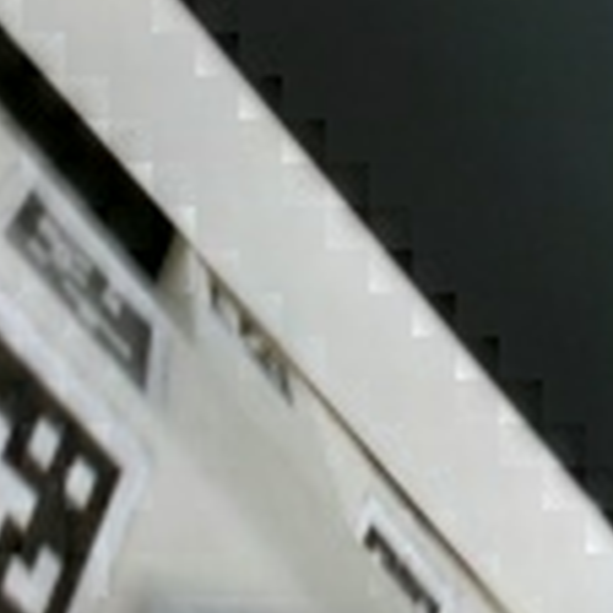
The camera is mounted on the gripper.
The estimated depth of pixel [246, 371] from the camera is 15 centimeters.
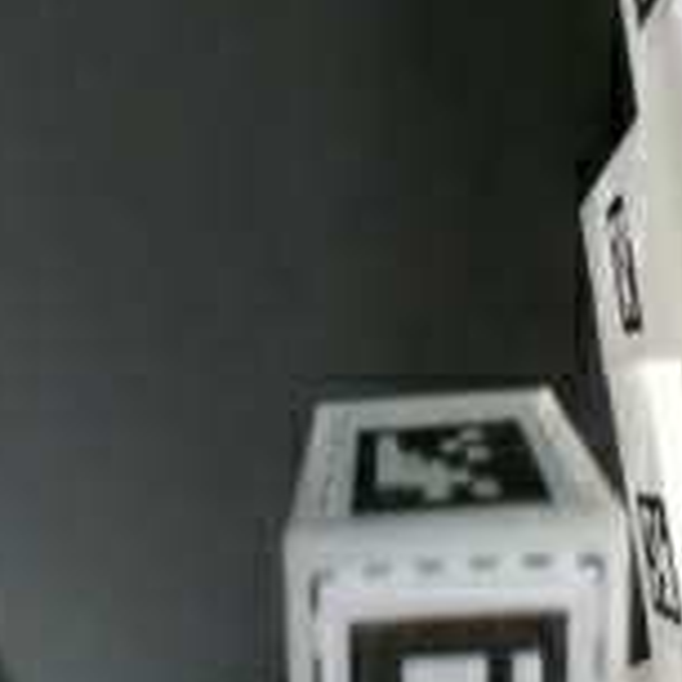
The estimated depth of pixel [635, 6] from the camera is 14 centimeters.
